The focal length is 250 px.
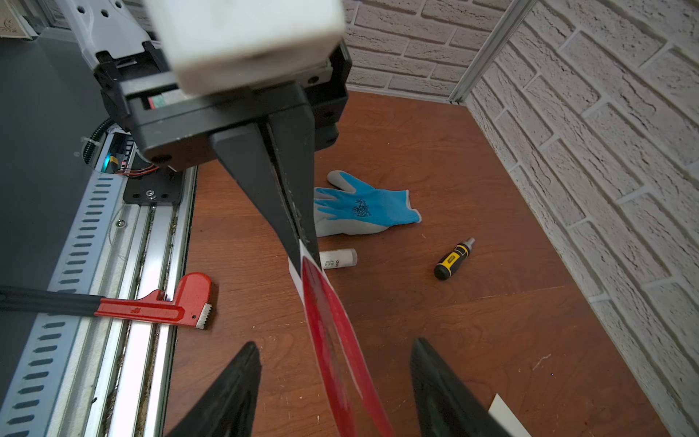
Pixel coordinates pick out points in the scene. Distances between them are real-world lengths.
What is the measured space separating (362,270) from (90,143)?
0.464m

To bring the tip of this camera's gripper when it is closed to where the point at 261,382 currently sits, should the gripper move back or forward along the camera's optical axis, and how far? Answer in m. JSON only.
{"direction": "forward", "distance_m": 0.193}

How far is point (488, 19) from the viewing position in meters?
0.636

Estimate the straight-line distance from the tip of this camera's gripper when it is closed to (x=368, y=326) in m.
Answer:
0.279

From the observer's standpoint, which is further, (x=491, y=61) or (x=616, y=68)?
(x=491, y=61)

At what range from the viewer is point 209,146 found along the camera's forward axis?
0.103 m

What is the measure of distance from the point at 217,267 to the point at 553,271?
0.627 metres

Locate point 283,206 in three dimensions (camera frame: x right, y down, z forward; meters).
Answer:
(-0.023, -0.003, 0.112)

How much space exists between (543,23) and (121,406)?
994mm

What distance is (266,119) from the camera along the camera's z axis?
106 mm

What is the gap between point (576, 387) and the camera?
0.383 m

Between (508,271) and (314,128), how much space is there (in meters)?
0.512

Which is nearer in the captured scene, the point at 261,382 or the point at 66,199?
the point at 261,382

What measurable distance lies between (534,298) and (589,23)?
1.756 feet

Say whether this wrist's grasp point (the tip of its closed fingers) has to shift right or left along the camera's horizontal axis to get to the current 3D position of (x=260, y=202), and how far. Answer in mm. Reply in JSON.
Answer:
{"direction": "left", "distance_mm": 32}

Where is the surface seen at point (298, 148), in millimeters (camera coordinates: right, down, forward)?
(-16, -27, 109)

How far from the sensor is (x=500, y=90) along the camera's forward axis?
684mm

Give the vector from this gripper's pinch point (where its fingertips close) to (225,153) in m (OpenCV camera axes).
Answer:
(-0.044, -0.073, 0.007)

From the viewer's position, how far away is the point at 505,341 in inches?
15.41

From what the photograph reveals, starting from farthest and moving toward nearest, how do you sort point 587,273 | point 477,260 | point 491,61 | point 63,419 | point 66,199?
point 491,61 > point 587,273 > point 477,260 > point 66,199 > point 63,419

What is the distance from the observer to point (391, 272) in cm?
40.2

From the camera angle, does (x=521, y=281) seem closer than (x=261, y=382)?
No

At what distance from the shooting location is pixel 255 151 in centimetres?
10.4

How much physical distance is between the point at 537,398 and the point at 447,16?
756mm

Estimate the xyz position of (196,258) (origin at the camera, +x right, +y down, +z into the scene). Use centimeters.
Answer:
(-19.1, 5.9, 34.0)

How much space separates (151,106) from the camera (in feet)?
0.317

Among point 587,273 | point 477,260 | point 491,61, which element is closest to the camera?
point 477,260
